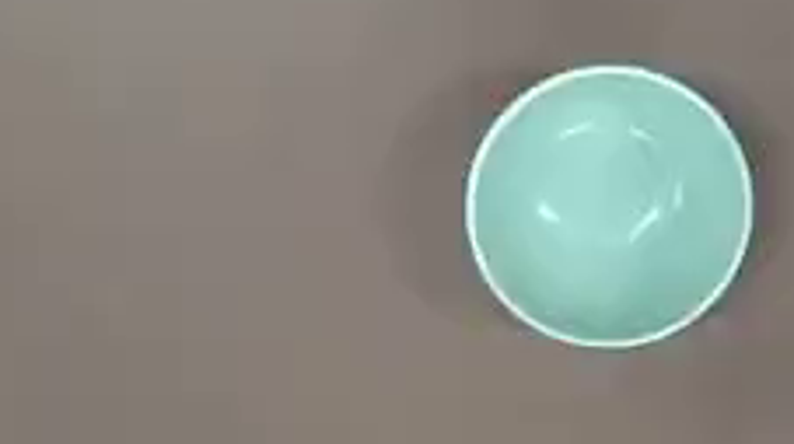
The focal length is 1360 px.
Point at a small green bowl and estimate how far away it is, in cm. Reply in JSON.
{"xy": [610, 208], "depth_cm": 61.2}
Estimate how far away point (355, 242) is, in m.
0.630
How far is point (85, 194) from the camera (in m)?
0.625
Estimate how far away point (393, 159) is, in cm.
62.3
